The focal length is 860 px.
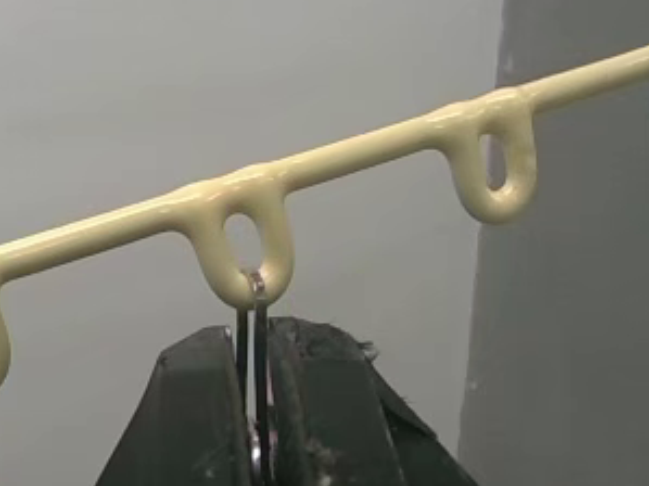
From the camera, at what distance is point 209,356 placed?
91 mm

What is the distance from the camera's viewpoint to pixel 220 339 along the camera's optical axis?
3.81 inches

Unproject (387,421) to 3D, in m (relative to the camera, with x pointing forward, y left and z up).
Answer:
(0.078, -0.006, -0.016)

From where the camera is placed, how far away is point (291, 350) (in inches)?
3.54

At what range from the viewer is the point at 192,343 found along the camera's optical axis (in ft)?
0.31

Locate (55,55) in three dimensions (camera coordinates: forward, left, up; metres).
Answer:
(0.772, 0.245, 0.173)

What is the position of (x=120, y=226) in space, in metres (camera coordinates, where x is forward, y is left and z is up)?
(0.113, 0.027, 0.002)

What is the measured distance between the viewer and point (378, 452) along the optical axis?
73 mm

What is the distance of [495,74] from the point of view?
1006mm

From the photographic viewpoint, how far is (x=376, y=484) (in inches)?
2.72

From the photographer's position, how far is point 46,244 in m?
0.11

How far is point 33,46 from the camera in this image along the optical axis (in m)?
0.76
